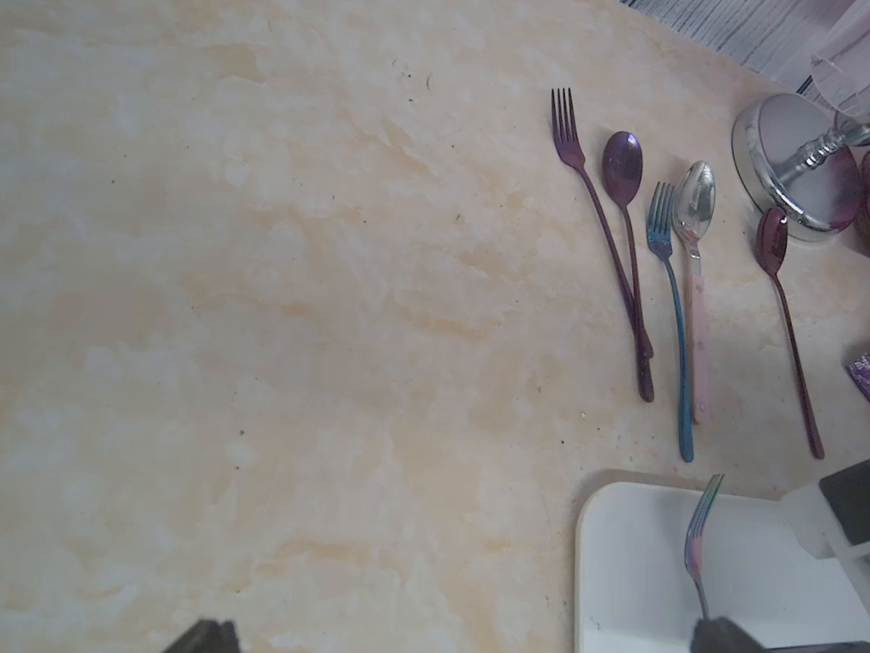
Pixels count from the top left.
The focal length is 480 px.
Q1. What's the offset between my fingertips and the purple fork at pixel x=564, y=115, per axis of my own frame?
A1. 9.8 centimeters right, then 6.8 centimeters up, then 35.6 centimeters forward

Q2. left or right of the gripper, the iridescent metal fork at pixel x=665, y=196?
A2. right

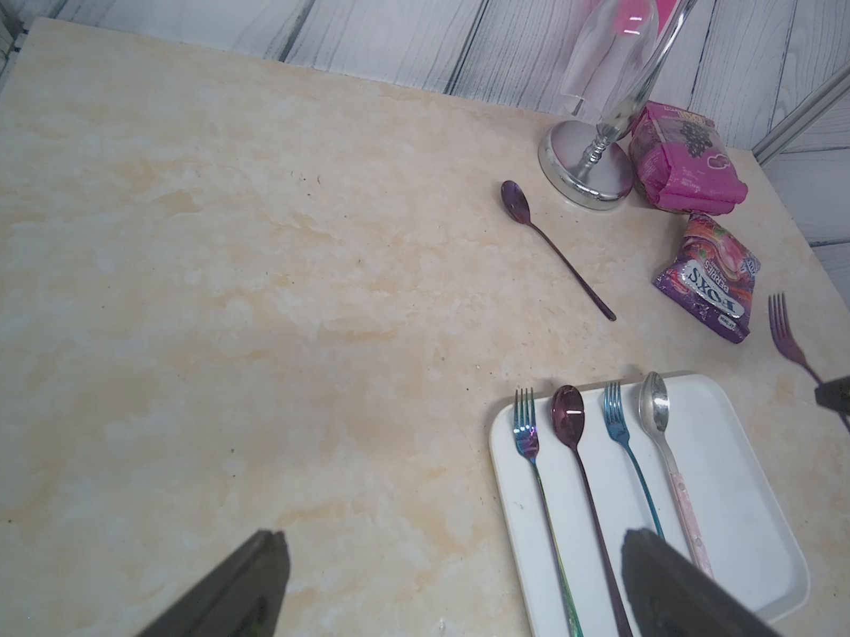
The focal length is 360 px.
Q3. What's the offset between my fingertips and the white tray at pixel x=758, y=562, per axis of my own frame?
A3. 30.4 centimeters right, then 24.9 centimeters down, then 14.4 centimeters forward

Q4. left or right of the gripper, the dark purple spoon at pixel x=513, y=200?
A4. right

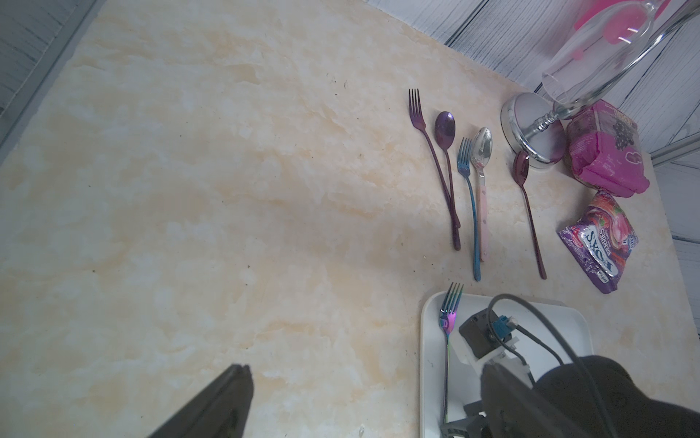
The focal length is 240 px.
Q5. What's the offset between my fingertips and the purple fork at pixel x=414, y=96, per axis of my own frame?
A5. 9.3 centimeters right, then 8.4 centimeters up, then 36.1 centimeters forward

Q6. left or right of the gripper, the silver spoon at pixel x=482, y=140?
A6. right

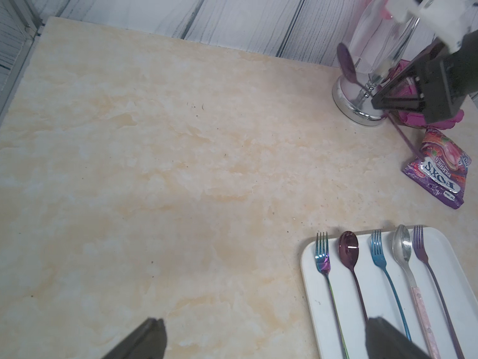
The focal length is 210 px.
Q7. What's the offset between my fingertips and the white tray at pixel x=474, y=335, per axis of my own frame?
A7. 34.3 centimeters right, then 24.1 centimeters down, then 14.3 centimeters forward

Q8. left or right of the gripper, the dark purple spoon at pixel x=347, y=242?
A8. right

